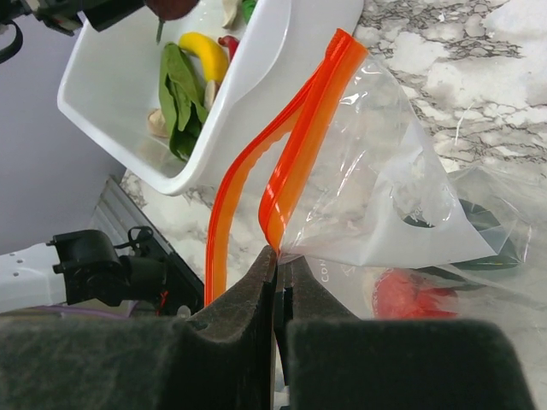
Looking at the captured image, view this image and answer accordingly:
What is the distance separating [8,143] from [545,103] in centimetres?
73.8

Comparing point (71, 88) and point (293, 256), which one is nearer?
point (293, 256)

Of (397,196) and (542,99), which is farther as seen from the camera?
(542,99)

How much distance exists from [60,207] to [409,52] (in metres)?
0.669

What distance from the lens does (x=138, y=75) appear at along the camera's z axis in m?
0.648

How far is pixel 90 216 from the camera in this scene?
771 mm

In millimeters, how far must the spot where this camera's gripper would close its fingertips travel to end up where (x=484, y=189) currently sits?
226

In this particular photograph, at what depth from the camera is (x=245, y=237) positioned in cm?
47.1

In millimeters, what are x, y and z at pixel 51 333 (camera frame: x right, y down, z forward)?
(-20, 12, 34)

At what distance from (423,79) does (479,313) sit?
0.220m

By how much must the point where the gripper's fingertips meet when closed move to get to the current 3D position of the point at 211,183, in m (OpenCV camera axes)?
(-0.061, -0.040, 0.204)

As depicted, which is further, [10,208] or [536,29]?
[10,208]

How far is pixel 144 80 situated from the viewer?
657mm

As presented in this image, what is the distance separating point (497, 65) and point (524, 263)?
172 millimetres

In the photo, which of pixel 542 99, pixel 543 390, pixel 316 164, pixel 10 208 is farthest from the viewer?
pixel 10 208

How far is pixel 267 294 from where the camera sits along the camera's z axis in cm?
9.4

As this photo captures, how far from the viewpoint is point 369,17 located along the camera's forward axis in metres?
0.409

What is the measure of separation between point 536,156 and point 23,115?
28.09 inches

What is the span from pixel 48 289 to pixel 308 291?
17.19 inches

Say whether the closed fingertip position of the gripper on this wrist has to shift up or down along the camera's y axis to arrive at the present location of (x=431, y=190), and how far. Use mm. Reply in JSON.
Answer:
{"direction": "up", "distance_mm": 25}

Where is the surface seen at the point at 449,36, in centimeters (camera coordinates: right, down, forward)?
(16.9, -16.1, 34.1)

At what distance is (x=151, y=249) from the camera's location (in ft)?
1.955

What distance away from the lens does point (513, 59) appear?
0.983ft

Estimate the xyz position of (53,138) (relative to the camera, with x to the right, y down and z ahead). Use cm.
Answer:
(-38.1, -11.5, 66.8)

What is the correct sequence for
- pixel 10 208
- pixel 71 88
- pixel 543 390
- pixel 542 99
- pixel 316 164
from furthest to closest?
pixel 10 208 → pixel 71 88 → pixel 542 99 → pixel 543 390 → pixel 316 164

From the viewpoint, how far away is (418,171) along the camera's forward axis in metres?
0.137

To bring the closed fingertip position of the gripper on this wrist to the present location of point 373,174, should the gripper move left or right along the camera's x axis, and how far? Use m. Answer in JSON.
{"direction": "right", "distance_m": 0.032}
